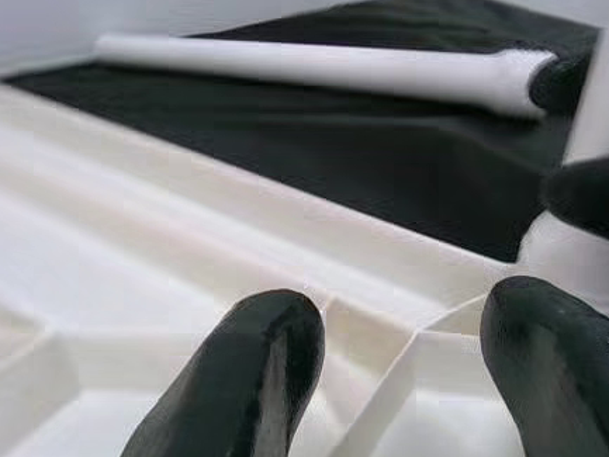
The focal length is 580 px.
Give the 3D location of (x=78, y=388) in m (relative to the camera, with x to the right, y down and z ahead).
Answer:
(-0.089, 0.064, 0.230)

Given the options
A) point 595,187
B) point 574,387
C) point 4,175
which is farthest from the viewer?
point 4,175

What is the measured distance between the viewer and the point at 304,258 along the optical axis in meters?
0.262

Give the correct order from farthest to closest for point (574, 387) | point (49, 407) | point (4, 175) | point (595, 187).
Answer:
point (4, 175) → point (49, 407) → point (595, 187) → point (574, 387)

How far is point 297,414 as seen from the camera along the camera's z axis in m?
0.094

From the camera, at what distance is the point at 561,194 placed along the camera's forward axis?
13.5 centimetres

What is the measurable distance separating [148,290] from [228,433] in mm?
216

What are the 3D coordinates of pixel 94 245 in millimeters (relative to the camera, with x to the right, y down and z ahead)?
(-104, 9, 295)

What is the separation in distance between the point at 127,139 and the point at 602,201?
9.99 inches

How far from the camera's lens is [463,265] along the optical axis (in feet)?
0.735

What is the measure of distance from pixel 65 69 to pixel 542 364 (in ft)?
1.737

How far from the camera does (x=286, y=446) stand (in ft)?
0.274

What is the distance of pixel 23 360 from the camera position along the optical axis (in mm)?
220

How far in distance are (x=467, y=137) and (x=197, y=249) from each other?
18.0 cm

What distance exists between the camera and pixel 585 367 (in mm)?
65

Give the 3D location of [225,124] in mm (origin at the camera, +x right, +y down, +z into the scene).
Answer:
(-54, -73, 406)

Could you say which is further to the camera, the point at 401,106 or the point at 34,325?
the point at 401,106

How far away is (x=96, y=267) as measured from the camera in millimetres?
284

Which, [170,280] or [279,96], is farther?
[279,96]

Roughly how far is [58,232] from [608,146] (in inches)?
10.40

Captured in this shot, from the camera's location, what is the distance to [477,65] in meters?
0.391

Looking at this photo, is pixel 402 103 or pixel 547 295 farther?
pixel 402 103

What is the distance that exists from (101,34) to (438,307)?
441mm
